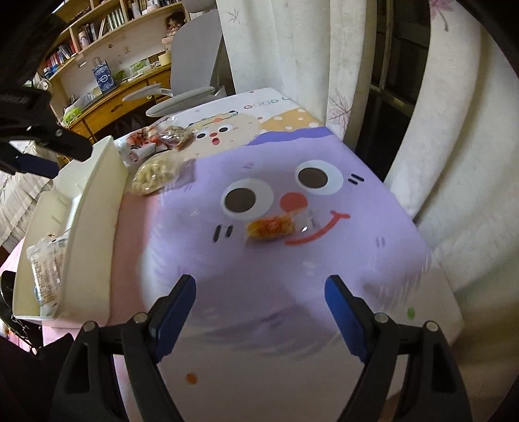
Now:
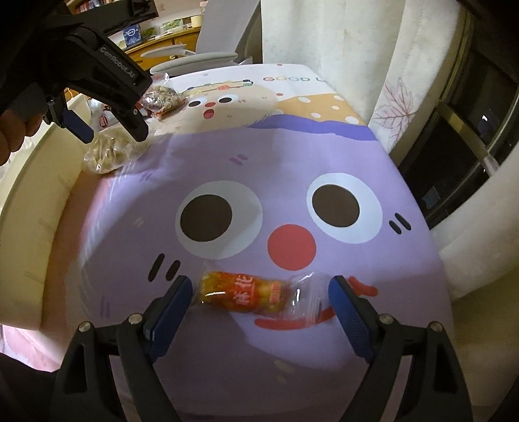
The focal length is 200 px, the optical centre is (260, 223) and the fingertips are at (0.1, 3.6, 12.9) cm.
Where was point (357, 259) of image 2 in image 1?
[333, 202]
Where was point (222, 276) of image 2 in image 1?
[259, 221]
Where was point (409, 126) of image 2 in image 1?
[350, 118]
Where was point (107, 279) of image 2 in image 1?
[180, 253]
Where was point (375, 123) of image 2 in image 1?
[329, 122]
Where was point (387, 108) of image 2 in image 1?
[333, 111]
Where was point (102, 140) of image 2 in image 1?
[147, 168]
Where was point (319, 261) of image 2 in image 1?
[310, 206]
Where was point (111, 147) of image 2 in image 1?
[155, 173]
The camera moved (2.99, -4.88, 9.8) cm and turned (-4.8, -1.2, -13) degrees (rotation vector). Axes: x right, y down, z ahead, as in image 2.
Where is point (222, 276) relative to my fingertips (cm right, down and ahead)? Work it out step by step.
Same point in image 1: (259, 221)
Lens distortion: small
With the camera's turn undone = (259, 221) rotated by (4.8, 1.2, 13) degrees = (266, 205)
Disparity in y = 205 − 276 = -71 px
Pixels from centre = 205 − 223 = -18 px
Depth = (focal length × move down − pixels from centre × move ahead) / disparity = (200 × (-4.88) − (-18) × 9.8) / (-71) = (-976 − (-176.4)) / (-71) = -799.6 / (-71) = 11.3 cm
Right of the camera = (x − centre x) × depth / focal length = (222 − 260) × 11.3 / 200 = -2.1 cm
Down from the camera = (y − centre y) × depth / focal length = (276 − 223) × 11.3 / 200 = 3.0 cm
Offset = (right, down, depth) − fingertips = (-2.1, 3.0, 11.3) − (0.1, 3.6, 12.9) = (-2.2, -0.6, -1.6) cm
Is that point where the fingertips would close? maybe
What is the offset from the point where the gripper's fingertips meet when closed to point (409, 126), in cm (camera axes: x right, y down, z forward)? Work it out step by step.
Same point in image 1: (350, 118)
Lens distortion: too large to triangulate
Depth ≈ 13.9 cm
Right of the camera ≈ 14.9 cm
Down from the camera ≈ -9.7 cm
Offset = (right, down, depth) − fingertips = (14.9, -9.7, 13.9) − (0.1, 3.6, 12.9) = (14.8, -13.3, 1.0) cm
Is that point where the fingertips would close? no
